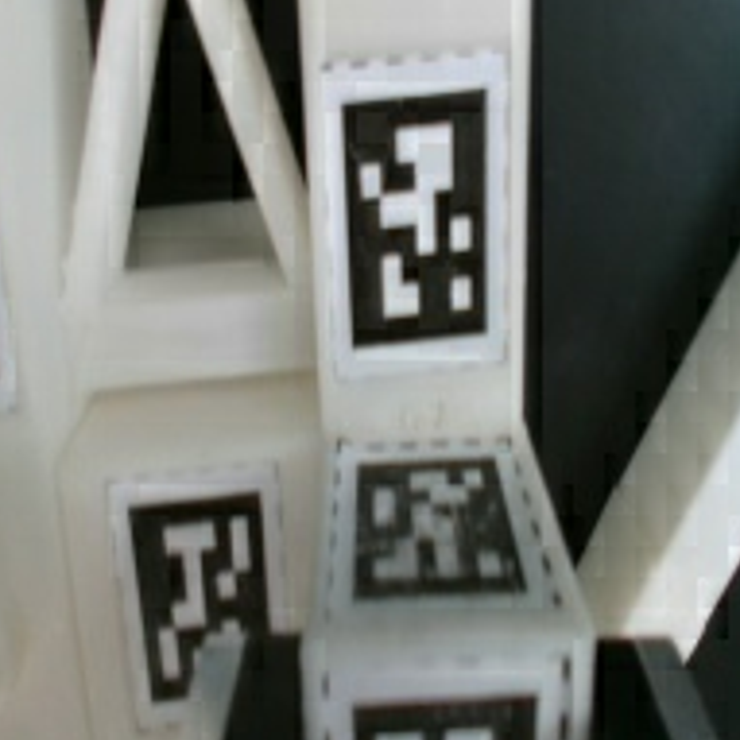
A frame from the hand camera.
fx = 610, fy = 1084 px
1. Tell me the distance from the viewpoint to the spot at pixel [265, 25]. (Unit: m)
Roughly 0.177 metres.
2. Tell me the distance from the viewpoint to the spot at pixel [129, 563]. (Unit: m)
Roughly 0.093 metres.
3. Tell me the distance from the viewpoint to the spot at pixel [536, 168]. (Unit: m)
Roughly 0.185 metres.
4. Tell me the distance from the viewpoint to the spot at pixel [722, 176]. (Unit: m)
Roughly 0.187 metres.
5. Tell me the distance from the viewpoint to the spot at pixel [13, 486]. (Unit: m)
Roughly 0.092 metres.
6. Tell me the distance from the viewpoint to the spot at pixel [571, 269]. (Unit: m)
Roughly 0.192 metres.
